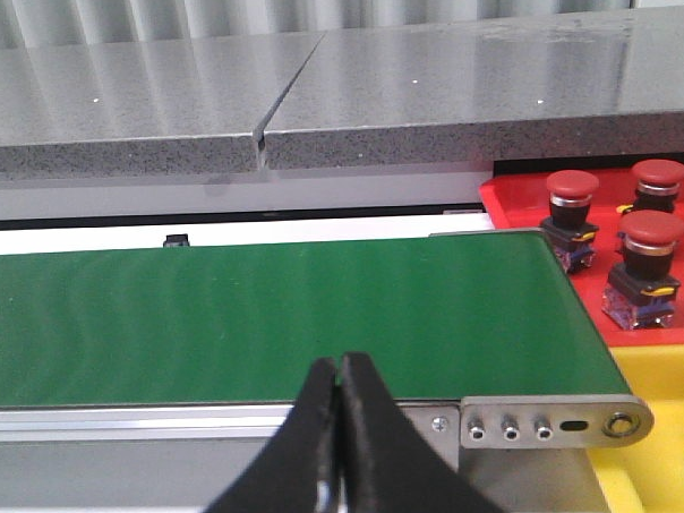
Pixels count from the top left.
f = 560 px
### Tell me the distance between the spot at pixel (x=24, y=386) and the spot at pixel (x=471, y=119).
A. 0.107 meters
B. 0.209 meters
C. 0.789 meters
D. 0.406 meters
D

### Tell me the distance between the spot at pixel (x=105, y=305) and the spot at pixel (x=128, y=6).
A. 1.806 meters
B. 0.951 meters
B

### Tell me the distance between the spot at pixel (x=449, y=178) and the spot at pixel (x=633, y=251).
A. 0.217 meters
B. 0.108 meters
A

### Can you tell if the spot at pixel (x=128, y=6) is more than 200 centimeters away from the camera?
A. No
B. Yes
A

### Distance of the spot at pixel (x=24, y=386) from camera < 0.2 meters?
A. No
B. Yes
A

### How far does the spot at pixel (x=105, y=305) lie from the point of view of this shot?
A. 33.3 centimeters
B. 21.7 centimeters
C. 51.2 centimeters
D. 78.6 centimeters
A

